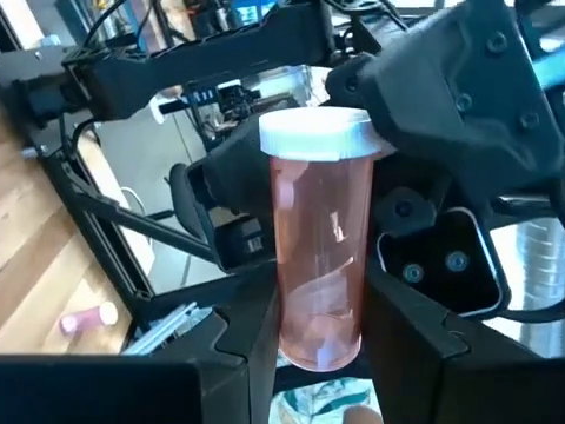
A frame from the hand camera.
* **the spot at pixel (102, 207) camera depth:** 22.0 in
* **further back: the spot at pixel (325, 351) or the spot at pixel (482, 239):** The spot at pixel (482, 239)
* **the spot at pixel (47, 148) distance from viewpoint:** 19.7 in
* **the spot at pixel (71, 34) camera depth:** 90.7 in
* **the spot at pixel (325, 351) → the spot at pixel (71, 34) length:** 109.5 in
